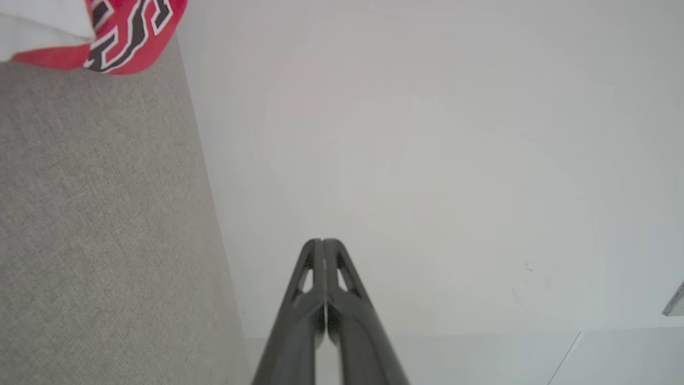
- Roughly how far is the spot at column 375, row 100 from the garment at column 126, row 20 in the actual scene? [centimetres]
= 38.1
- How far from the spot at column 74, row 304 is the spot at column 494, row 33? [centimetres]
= 53.9
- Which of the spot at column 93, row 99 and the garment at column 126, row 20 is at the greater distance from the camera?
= spot at column 93, row 99
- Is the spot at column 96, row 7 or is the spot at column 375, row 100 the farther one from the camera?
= spot at column 375, row 100
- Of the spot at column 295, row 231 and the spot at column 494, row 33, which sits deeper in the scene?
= spot at column 295, row 231
